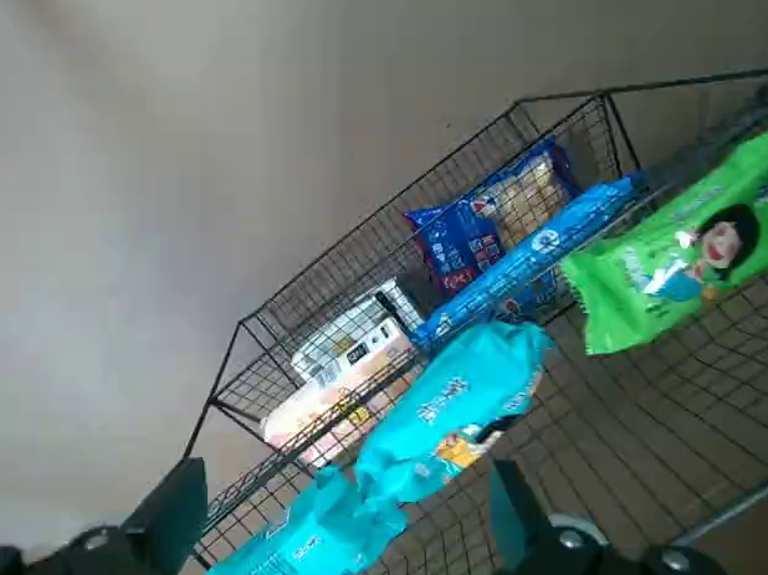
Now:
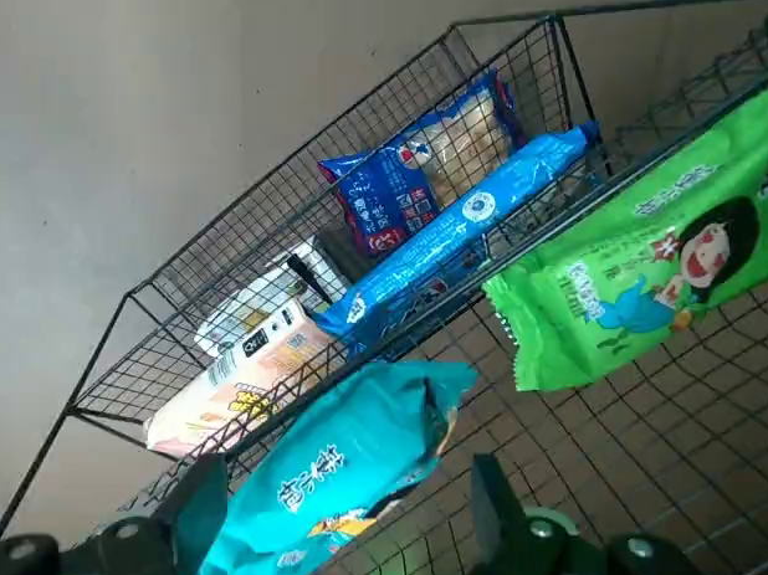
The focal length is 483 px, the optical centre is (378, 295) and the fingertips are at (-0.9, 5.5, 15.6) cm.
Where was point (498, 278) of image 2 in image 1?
[572, 261]
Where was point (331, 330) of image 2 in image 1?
[419, 344]
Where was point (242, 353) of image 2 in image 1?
[347, 361]
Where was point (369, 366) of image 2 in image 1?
[483, 323]
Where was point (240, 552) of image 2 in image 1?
[387, 457]
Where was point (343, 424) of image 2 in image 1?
[467, 362]
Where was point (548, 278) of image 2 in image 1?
[607, 260]
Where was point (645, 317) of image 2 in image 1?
[680, 288]
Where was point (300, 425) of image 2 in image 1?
[433, 365]
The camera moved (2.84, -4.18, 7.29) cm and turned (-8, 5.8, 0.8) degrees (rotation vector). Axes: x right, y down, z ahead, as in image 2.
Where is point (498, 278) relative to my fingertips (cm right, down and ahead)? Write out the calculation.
Match in image 1: (572, 261)
Lens distortion: small
Without the rotation = (572, 261) rotated by (8, -5.8, -0.8) degrees = (519, 192)
Shift in y = 192 - 278 = -86 px
Pixels from centre = 192 - 295 = -103 px
Depth = (focal length * move down - pixels from centre * move ahead) / shift = (483 * (-4.18) - (-103) * 7.29) / (-86) = (-2018.94 - (-750.87)) / (-86) = -1268.07 / (-86) = 14.7 cm
Right of the camera = (x - centre x) * depth / focal length = (498 - 378) * 14.7 / 483 = 3.7 cm
Down from the camera = (y - centre y) * depth / focal length = (278 - 295) * 14.7 / 483 = -0.5 cm
Offset = (right, down, depth) - fingertips = (3.7, -0.5, 14.7) - (-0.9, 5.5, 15.6) = (4.6, -6.0, -0.9) cm
Between the fingers? no
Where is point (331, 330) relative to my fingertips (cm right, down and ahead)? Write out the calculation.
Match in image 1: (419, 344)
Lens distortion: small
Without the rotation = (419, 344) rotated by (8, -5.8, -0.8) degrees = (370, 276)
Shift in y = 276 - 330 = -54 px
Pixels from centre = 276 - 295 = -19 px
Depth = (focal length * move down - pixels from centre * move ahead) / shift = (483 * (-4.18) - (-19) * 7.29) / (-54) = (-2018.94 - (-138.51)) / (-54) = -1880.43 / (-54) = 34.8 cm
Right of the camera = (x - centre x) * depth / focal length = (331 - 378) * 34.8 / 483 = -3.4 cm
Down from the camera = (y - centre y) * depth / focal length = (330 - 295) * 34.8 / 483 = 2.5 cm
Offset = (right, down, depth) - fingertips = (-3.4, 2.5, 34.8) - (-0.9, 5.5, 15.6) = (-2.5, -3.0, 19.2) cm
Between the fingers? no
